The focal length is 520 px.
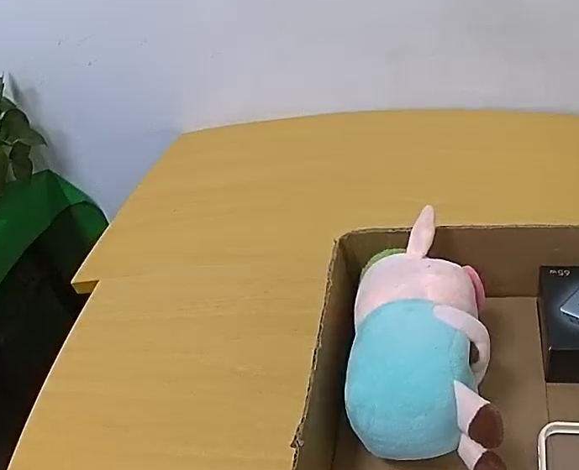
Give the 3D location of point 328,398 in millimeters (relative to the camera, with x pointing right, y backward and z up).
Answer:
(28, -370, -121)

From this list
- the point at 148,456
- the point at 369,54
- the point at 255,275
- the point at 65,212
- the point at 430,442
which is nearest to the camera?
the point at 430,442

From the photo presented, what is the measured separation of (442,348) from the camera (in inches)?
12.27

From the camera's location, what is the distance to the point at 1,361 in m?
1.14

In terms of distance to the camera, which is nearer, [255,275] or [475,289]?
[475,289]

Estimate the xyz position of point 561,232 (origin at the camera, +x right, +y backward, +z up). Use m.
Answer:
(0.233, -0.407, 0.011)

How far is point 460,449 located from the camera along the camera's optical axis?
1.011 ft

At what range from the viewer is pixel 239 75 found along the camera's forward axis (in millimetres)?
885

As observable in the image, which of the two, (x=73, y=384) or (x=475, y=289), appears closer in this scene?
(x=475, y=289)

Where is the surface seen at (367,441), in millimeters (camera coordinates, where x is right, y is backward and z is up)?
(51, -329, -141)

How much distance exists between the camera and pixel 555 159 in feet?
2.15

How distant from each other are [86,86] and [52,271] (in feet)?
1.79

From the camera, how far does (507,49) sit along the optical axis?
71.8cm

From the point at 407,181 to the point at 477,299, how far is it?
1.005 feet

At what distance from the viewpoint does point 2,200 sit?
1.02 m

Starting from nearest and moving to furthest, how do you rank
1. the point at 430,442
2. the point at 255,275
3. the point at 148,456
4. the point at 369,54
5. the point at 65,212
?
1. the point at 430,442
2. the point at 148,456
3. the point at 255,275
4. the point at 369,54
5. the point at 65,212

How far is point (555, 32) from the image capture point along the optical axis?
673mm

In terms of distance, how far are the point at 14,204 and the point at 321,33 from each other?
2.369 feet

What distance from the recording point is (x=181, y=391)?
1.581ft

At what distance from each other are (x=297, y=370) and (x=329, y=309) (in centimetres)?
9.2

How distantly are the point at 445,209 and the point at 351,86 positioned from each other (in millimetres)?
336

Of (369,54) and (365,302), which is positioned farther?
(369,54)

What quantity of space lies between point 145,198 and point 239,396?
17.83 inches
